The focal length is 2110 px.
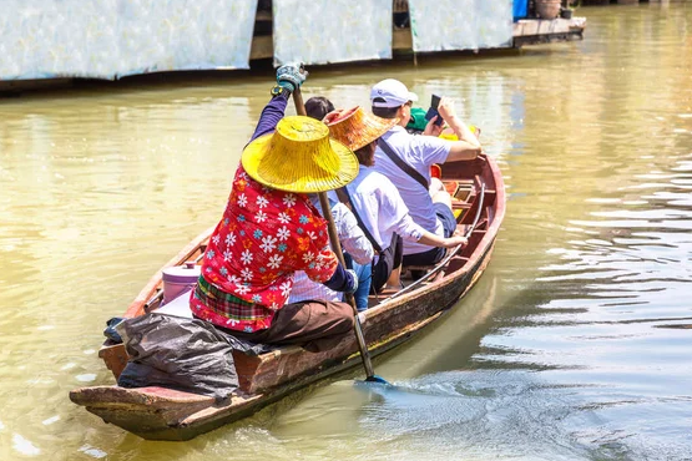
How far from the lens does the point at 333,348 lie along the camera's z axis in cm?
1183

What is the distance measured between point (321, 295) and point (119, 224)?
25.4 ft

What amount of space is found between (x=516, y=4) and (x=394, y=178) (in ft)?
95.6

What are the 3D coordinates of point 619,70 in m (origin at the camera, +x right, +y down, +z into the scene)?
(5.12, -3.01, 39.59)

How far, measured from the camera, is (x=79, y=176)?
22587 millimetres

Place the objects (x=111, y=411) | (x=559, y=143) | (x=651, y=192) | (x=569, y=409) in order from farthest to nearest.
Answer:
(x=559, y=143), (x=651, y=192), (x=569, y=409), (x=111, y=411)

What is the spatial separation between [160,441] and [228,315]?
28.0 inches

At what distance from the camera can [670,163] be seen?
2370cm

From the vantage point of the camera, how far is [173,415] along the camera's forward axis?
9735 mm

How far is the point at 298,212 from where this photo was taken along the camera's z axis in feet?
32.5

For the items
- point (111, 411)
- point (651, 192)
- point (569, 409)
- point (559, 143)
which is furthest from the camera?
point (559, 143)

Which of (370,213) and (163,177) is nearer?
(370,213)

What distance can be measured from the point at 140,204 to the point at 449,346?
724 centimetres

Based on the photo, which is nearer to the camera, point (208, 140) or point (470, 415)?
point (470, 415)

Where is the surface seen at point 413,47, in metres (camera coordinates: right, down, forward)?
(1.23, -3.34, 38.60)

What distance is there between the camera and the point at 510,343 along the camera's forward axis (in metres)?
13.5

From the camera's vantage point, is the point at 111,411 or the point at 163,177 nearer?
the point at 111,411

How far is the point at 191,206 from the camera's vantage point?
20.2m

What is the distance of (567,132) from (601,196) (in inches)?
271

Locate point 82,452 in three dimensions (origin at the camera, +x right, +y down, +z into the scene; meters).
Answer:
(-1.29, 1.09, 10.35)

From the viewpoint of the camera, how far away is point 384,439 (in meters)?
10.7

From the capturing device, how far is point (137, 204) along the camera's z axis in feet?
66.4

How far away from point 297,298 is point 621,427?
1.82 m
